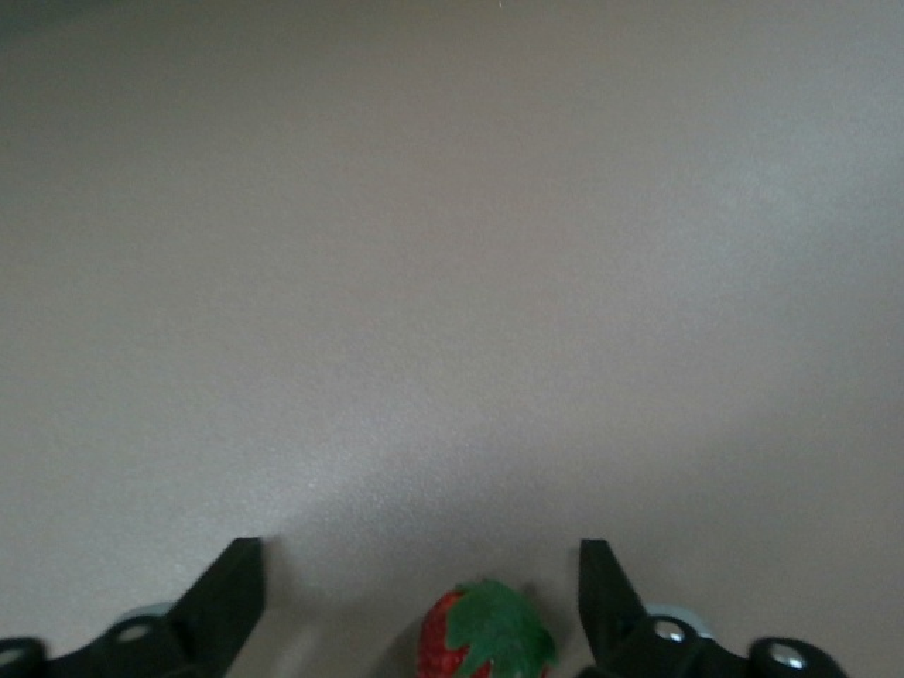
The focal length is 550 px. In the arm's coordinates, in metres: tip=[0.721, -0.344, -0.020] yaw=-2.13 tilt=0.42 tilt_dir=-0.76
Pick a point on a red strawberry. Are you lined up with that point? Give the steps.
Red strawberry: at (483, 637)
Going straight down, the gripper lands at: (422, 552)
Offset right in the picture: about 0.014 m
Offset up in the picture: about -0.019 m
Picture right, in the arm's axes = (cos(yaw), sin(yaw)) = (cos(-2.13), sin(-2.13)) = (-0.531, -0.848)
Picture up, in the arm's axes = (-sin(yaw), cos(yaw)) = (0.848, -0.531)
Move = offset right * picture right + offset up * picture up = 0.014 * (-0.531, -0.848) + (-0.019) * (0.848, -0.531) = (-0.024, -0.002) m
Goal = tip + move = (0.721, -0.344) + (-0.024, -0.002) = (0.697, -0.346) m
Distance to move = sqrt((-0.024)^2 + (-0.002)^2) = 0.024 m
Lined up (within 0.02 m)? 0.024 >= 0.02, so no
